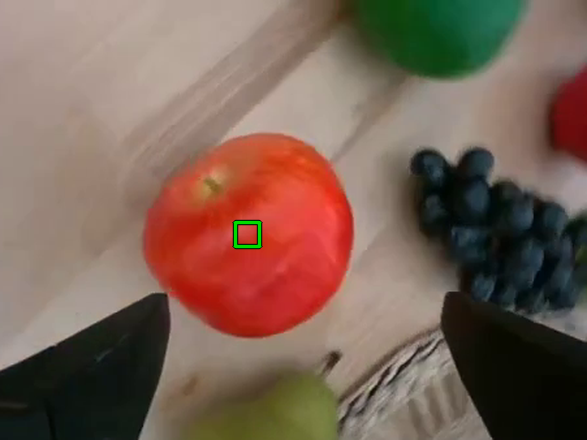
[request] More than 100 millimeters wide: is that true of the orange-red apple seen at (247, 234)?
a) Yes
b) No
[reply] b) No
